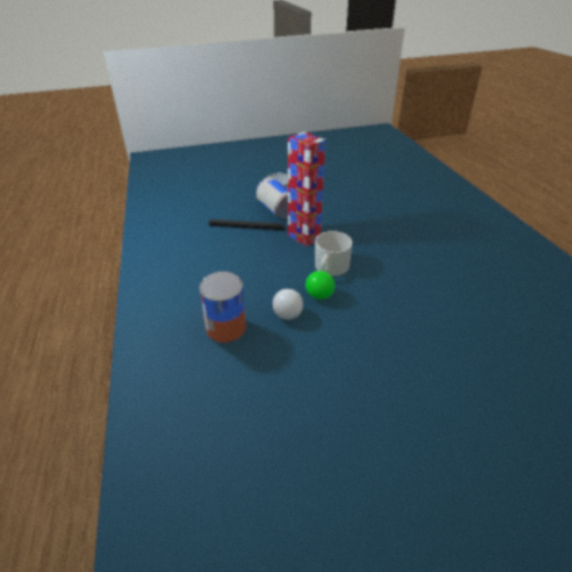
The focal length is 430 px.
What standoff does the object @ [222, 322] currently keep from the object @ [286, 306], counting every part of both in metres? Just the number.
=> 0.055
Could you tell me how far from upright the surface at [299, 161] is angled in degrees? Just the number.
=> 0
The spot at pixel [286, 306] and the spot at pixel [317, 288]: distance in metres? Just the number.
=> 0.080
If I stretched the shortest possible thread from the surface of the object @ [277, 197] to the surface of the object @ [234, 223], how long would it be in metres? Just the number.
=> 0.025
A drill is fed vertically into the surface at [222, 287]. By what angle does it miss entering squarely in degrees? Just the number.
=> 0
